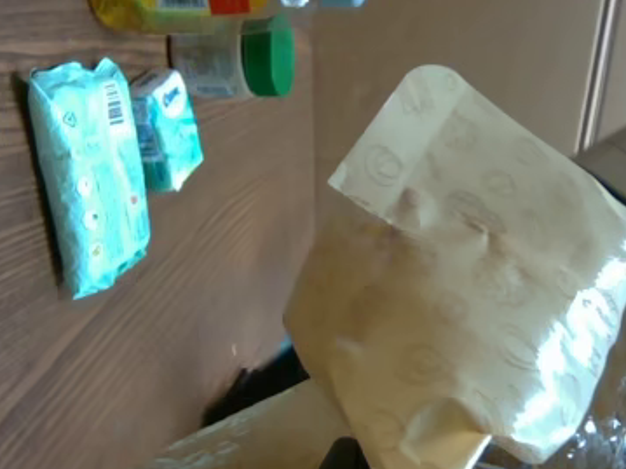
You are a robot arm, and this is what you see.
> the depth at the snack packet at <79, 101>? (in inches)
12.1 inches.
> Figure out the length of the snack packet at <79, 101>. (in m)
0.129 metres.
